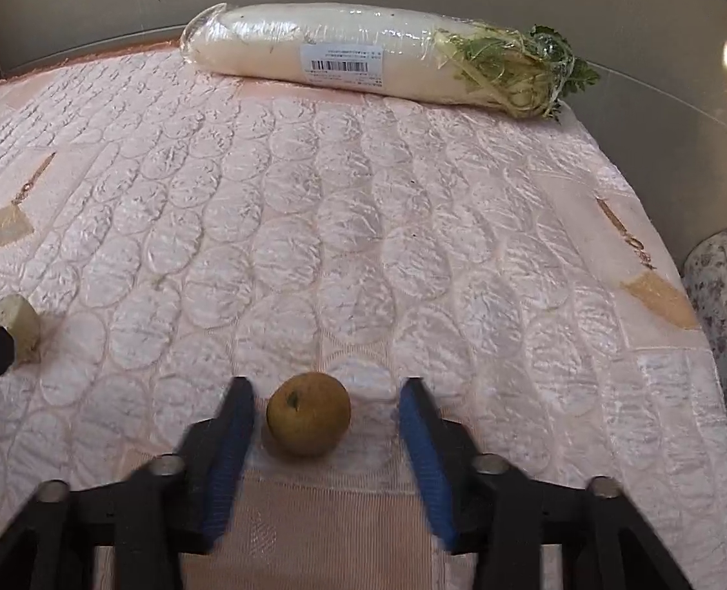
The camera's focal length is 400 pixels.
The camera depth at the pink quilted cover @ x=317, y=230 is 17.9 cm.
The distance from the camera to pixel x=32, y=271 is 14.8 cm.
The long white radish @ x=380, y=52 is at a depth of 23.5 cm.
Pixel x=85, y=87 has a depth from the camera of 29.6 cm.
Comparing how far pixel x=459, y=387 and the small round brownish fruit @ x=308, y=413 are from the camera, the nearer is the small round brownish fruit @ x=308, y=413.
The camera is separated from pixel x=253, y=234 by 17.5 cm.
A string stretched from pixel x=135, y=53 to the small round brownish fruit @ x=308, y=413 would measure 48.3 cm.
